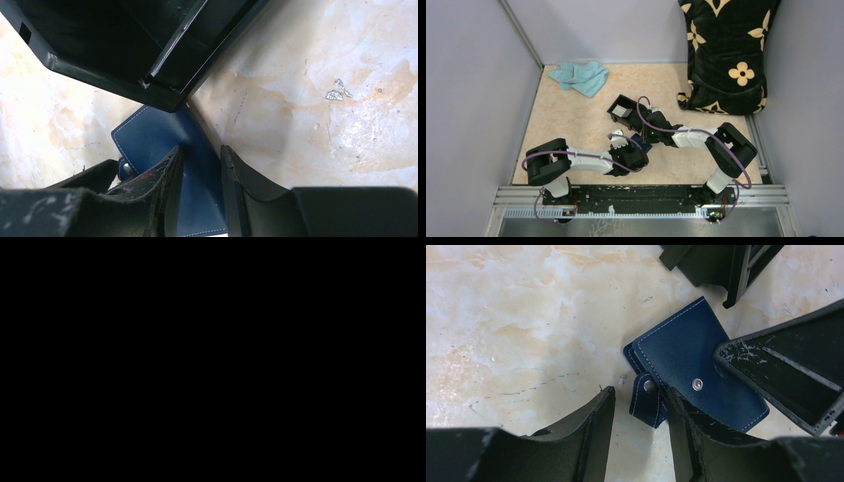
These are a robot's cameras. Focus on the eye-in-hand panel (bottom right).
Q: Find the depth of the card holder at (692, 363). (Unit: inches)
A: 6.0
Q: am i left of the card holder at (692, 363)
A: Yep.
